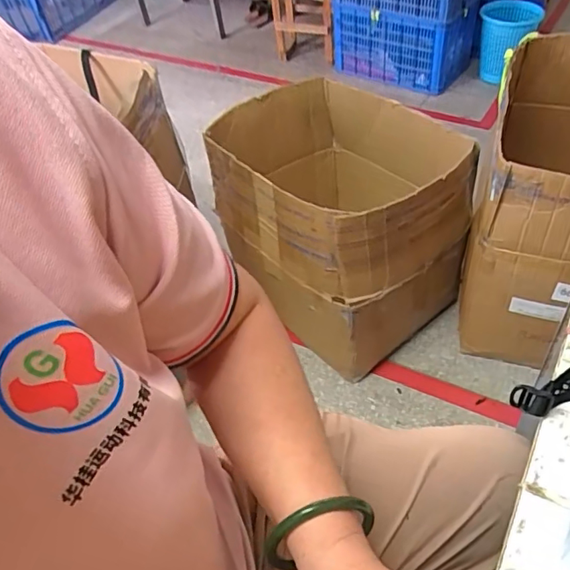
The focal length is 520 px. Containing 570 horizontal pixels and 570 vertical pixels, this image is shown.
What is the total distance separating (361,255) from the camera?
1.11 metres

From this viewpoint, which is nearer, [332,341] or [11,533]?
[11,533]

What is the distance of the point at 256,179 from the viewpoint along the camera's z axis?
117.6cm

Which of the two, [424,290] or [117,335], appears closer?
[117,335]

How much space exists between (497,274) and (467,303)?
14.1cm

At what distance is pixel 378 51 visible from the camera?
2347 mm

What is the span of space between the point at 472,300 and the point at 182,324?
3.589ft

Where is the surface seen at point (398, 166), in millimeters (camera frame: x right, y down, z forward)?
(329, -335, 1487)

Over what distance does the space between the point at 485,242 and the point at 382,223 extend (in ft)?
0.84

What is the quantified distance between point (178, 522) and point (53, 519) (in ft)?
0.21

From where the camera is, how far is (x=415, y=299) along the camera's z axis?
1.28 m

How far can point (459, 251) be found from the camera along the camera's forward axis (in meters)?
1.29

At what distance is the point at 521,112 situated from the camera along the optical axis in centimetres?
152.0

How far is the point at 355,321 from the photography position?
46.97 inches

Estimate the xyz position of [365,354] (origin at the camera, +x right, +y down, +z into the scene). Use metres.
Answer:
(0.206, 0.178, 1.283)

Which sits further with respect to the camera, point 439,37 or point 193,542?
point 439,37

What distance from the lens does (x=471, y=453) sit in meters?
0.49

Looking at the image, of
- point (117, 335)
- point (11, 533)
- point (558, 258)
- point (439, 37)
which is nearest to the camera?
point (11, 533)

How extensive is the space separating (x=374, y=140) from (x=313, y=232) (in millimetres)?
514

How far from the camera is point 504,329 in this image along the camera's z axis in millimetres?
1235

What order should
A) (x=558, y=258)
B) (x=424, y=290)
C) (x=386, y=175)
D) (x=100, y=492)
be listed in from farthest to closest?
(x=386, y=175)
(x=424, y=290)
(x=558, y=258)
(x=100, y=492)

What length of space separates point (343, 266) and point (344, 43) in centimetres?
165.9

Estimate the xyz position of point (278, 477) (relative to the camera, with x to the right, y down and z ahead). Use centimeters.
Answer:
(-0.4, 12.4, 32.4)
